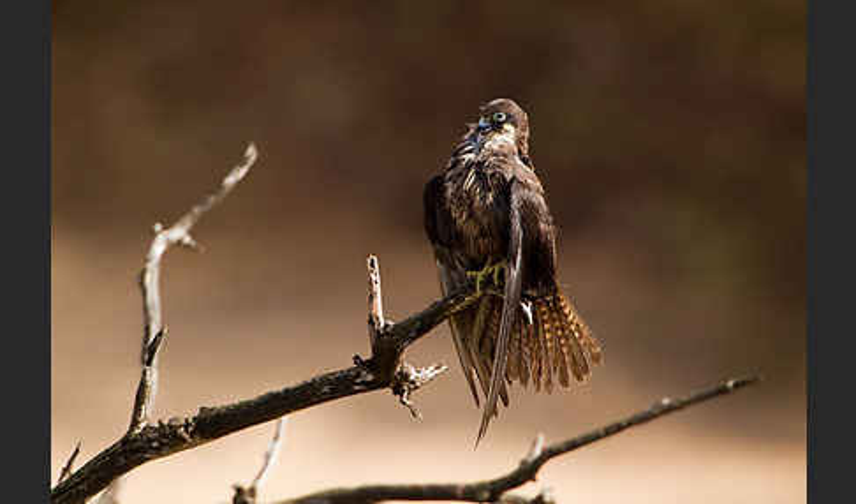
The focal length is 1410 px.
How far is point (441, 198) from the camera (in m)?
1.57
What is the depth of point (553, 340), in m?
1.56
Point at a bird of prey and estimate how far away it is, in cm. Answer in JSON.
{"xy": [502, 265], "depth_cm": 150.8}
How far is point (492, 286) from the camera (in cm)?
150.1
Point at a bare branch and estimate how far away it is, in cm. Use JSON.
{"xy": [154, 284], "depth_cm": 168.6}
